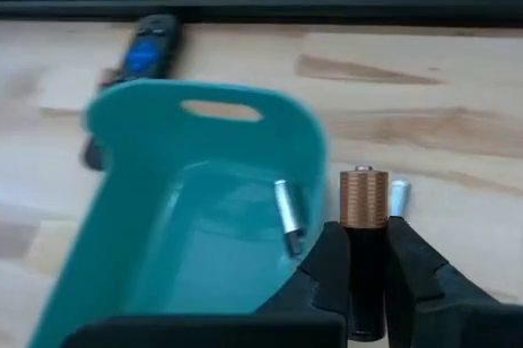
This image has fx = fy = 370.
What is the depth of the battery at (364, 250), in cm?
9.4
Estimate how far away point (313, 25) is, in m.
0.282
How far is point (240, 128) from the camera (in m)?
0.209
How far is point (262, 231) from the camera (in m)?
0.232
